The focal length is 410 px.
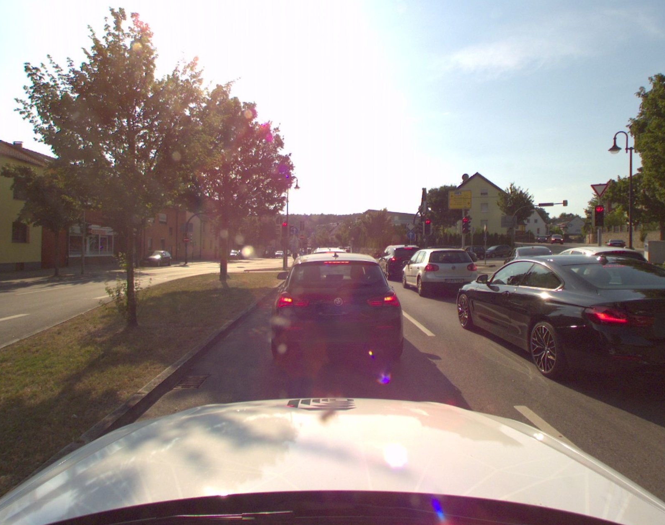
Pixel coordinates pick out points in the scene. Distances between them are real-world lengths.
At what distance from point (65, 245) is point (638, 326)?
116ft

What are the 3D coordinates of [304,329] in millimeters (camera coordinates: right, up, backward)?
(-370, -813, -5088)

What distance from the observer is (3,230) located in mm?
23771

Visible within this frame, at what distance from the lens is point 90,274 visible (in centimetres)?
2562

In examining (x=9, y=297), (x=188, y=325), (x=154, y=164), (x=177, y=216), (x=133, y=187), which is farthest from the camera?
(x=177, y=216)

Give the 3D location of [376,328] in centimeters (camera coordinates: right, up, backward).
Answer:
(52, -79, -505)

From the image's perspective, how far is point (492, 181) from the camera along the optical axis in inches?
2694

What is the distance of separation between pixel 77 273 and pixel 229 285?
54.5 ft

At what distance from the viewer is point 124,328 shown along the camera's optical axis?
687cm

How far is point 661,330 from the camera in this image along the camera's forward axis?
4017 millimetres

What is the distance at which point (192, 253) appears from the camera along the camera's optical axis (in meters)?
60.9

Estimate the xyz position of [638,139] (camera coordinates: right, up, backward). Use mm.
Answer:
(11539, 4630, -15792)

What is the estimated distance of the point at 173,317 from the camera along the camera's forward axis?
8117 mm

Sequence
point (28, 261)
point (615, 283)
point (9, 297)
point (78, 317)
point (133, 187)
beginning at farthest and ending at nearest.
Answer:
point (28, 261)
point (9, 297)
point (78, 317)
point (133, 187)
point (615, 283)

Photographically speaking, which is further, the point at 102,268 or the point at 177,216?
the point at 177,216

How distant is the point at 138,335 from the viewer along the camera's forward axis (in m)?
6.26

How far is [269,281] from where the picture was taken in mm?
17105

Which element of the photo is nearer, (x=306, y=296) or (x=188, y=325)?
(x=306, y=296)

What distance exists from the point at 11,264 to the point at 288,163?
805 inches

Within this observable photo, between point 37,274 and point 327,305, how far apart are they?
85.4 feet

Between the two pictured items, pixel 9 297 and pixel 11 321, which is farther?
pixel 9 297

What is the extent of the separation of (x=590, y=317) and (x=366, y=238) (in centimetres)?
7190

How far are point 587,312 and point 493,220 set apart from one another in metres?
69.1
